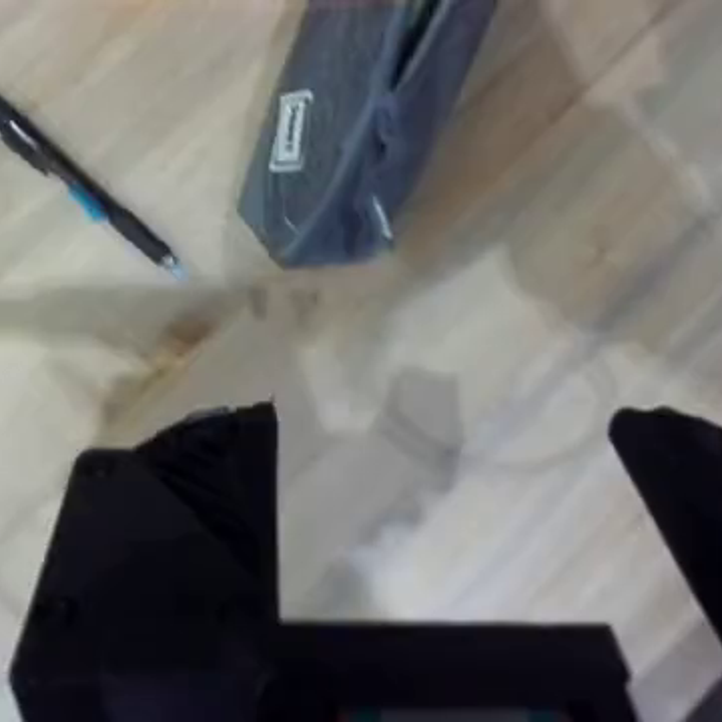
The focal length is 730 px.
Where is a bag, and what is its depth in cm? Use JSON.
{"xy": [380, 57], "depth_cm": 30.3}
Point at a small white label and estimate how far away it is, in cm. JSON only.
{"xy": [291, 121], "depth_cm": 34.7}
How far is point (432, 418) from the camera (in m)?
0.407
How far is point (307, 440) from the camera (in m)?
0.395
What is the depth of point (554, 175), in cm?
42.1
